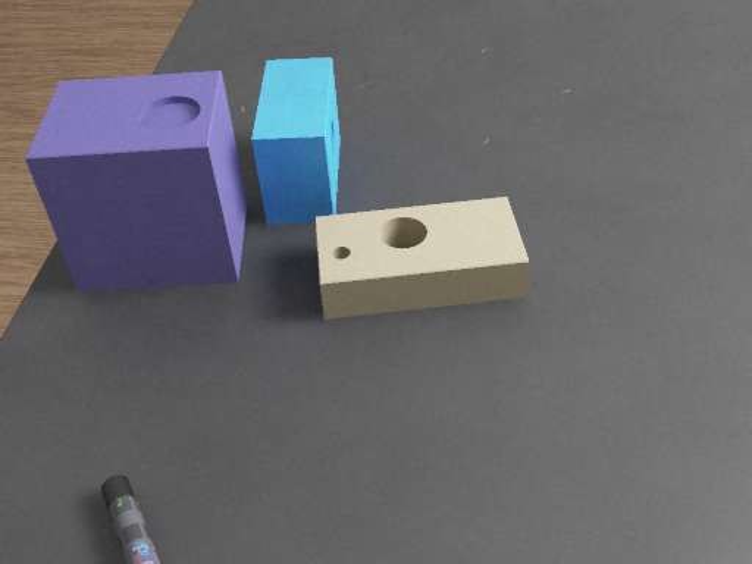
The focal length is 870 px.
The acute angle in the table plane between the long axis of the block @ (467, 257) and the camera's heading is 87 degrees.
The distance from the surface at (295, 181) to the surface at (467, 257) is 87 mm.
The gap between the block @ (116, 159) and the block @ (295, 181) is 10 mm.
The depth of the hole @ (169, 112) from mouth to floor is 3 mm.
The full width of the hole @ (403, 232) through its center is 20 mm.
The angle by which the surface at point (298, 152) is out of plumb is 0 degrees.
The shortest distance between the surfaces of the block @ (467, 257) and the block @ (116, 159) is 34 mm.
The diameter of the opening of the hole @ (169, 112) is 24 mm.
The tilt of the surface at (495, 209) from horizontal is 0 degrees.
